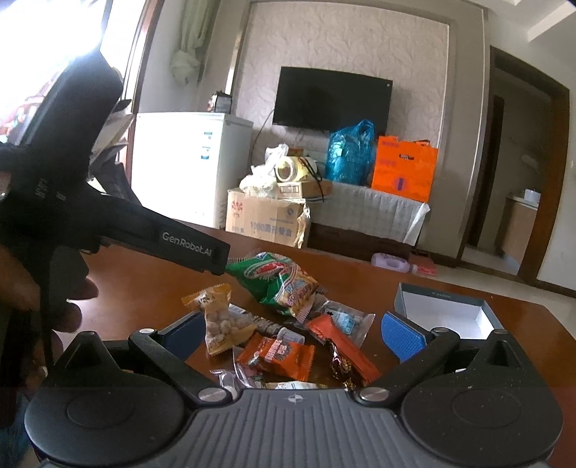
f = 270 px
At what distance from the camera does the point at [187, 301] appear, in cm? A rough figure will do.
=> 32 cm
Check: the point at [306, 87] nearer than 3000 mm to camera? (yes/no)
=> yes
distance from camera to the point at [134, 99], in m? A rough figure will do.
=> 1.73 m
